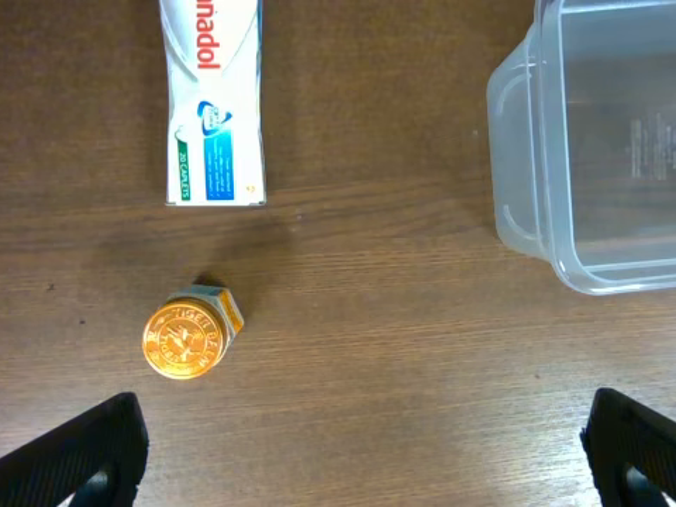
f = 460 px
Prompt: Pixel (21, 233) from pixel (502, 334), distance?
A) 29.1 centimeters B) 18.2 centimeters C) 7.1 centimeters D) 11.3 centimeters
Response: A

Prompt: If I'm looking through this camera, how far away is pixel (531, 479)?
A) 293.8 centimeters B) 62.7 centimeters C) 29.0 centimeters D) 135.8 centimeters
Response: C

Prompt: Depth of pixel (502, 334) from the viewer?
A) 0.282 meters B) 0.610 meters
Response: A

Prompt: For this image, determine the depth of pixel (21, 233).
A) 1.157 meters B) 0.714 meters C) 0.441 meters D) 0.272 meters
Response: D

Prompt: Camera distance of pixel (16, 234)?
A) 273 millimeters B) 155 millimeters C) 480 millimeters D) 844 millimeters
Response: A

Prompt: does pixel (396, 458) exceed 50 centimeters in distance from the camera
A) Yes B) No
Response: B

